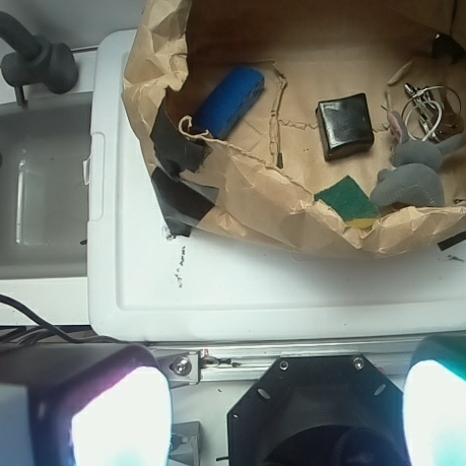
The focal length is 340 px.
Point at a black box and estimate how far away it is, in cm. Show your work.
Location: (345, 125)
Opposite edges: (339, 98), (350, 155)
Apparent span = √((350 - 339)² + (155 - 98)²) = 58 px
Actual span ≈ 4.9 cm
Depth = focal length × actual span / apparent span = 340 × 4.9 / 58 = 28.7 cm
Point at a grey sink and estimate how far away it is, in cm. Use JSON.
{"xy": [22, 194], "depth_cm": 31.6}
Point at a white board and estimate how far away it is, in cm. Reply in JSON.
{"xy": [321, 279], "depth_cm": 29.0}
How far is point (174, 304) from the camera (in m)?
0.292
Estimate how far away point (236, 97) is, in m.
0.288
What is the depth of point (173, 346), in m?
0.290
